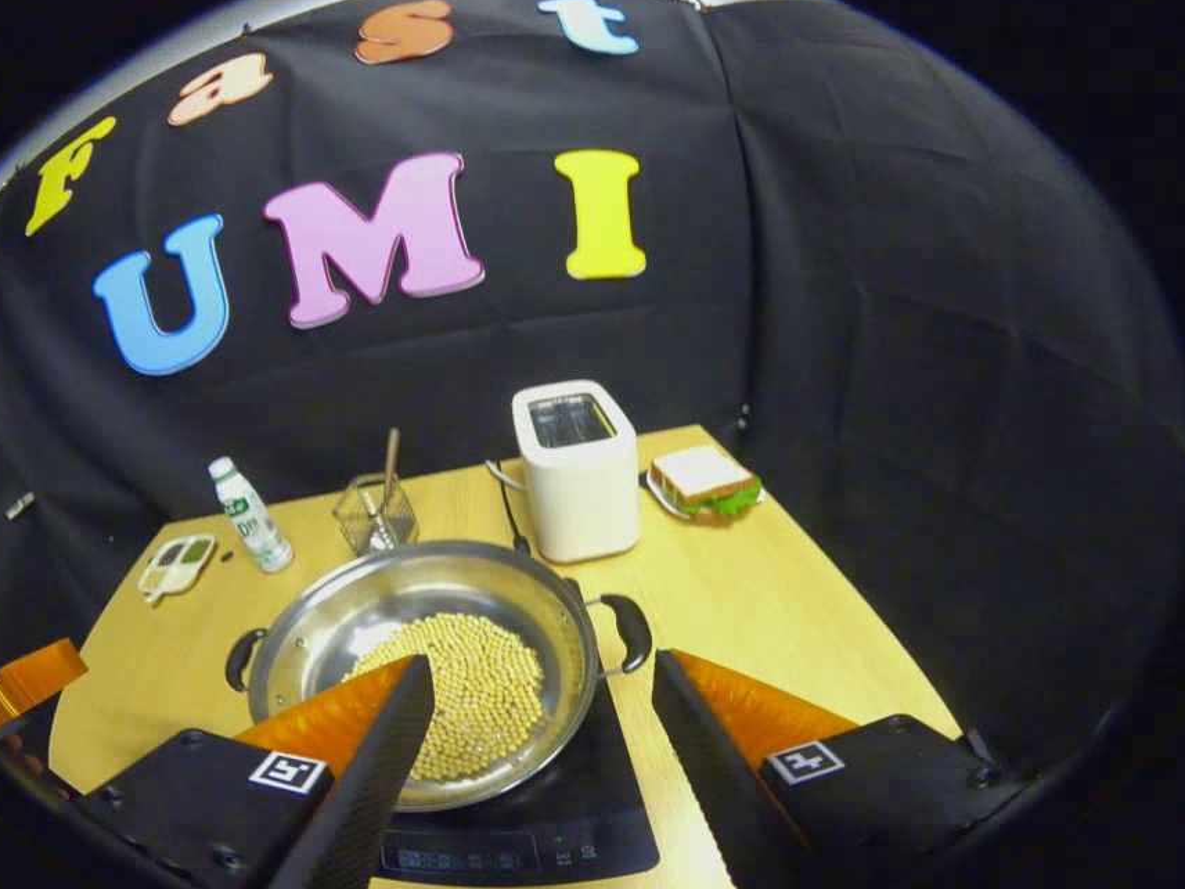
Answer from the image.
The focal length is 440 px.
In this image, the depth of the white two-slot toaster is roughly 0.440 m.
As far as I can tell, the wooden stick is 0.591 m from the camera.
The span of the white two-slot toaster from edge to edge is 0.120 m.
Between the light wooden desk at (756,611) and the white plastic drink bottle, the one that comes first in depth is the light wooden desk.
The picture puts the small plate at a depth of 0.557 m.
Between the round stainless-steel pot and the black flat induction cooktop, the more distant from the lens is the round stainless-steel pot.
